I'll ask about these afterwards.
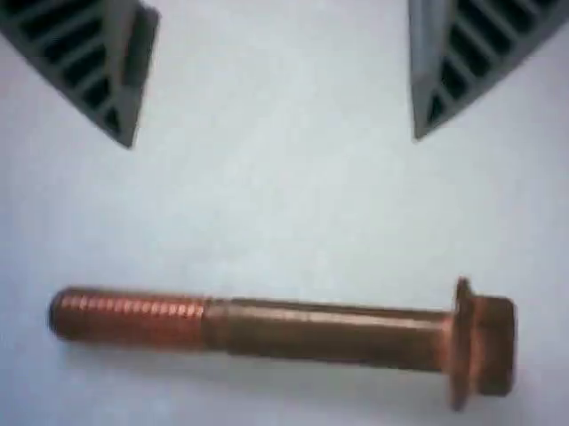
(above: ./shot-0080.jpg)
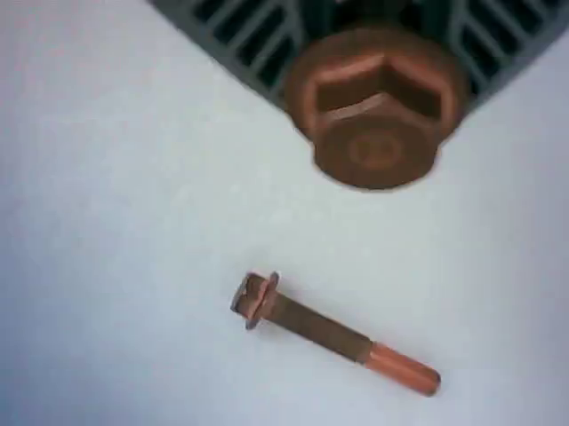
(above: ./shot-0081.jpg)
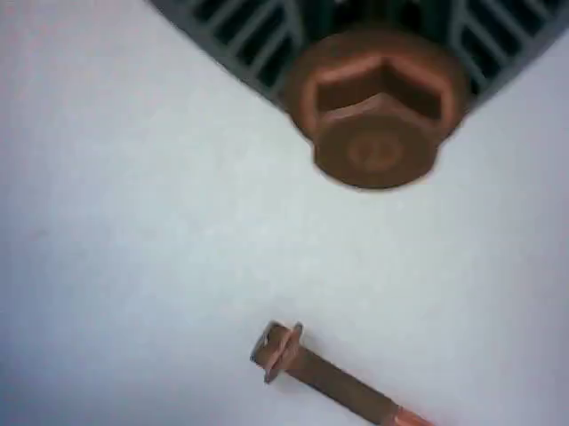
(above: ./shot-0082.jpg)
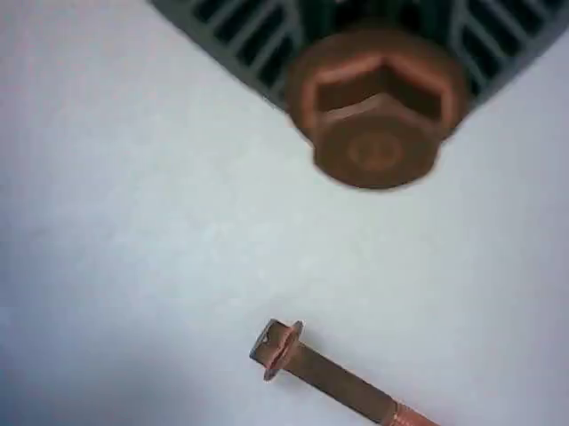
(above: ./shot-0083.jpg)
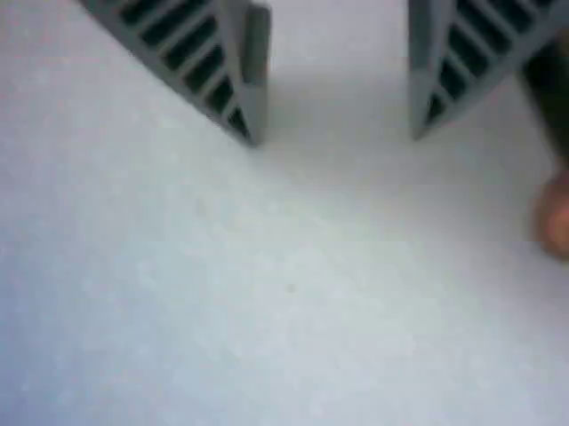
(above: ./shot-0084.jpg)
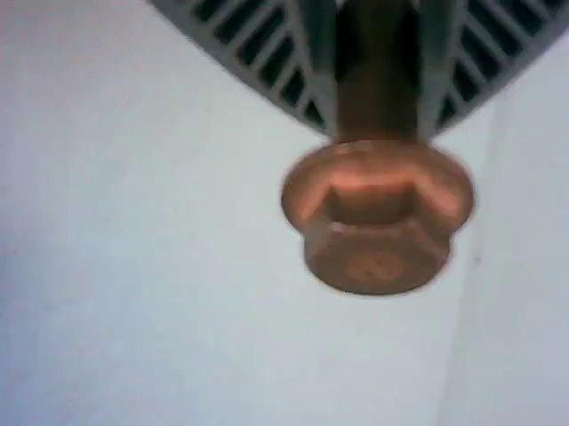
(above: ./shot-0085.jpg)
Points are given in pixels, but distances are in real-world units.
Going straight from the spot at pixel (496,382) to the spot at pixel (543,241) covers 3.6 inches.
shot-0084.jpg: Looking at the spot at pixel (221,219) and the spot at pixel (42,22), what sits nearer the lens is the spot at pixel (42,22).
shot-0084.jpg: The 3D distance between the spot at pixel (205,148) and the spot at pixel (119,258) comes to 2.0 inches.
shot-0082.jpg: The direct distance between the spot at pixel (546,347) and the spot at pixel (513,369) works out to 1.0 inches.
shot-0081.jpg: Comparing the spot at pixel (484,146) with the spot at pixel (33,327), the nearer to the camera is the spot at pixel (484,146).
